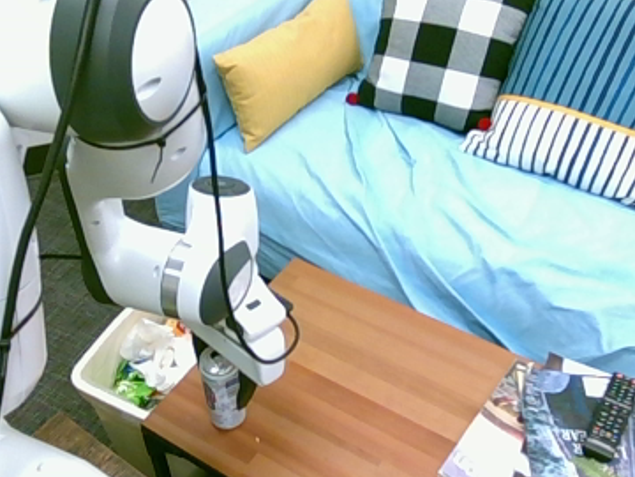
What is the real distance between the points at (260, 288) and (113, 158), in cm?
36.3
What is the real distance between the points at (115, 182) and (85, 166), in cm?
3.5
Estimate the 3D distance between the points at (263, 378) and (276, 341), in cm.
5.2
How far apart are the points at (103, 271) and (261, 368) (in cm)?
23.7
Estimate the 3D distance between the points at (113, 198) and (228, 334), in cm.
33.5
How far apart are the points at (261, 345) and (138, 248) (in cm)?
20.2
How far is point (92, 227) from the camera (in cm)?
69.9
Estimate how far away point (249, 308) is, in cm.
86.2
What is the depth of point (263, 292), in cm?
88.3
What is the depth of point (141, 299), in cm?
76.6
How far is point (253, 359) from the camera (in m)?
0.891
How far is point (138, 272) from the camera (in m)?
0.754
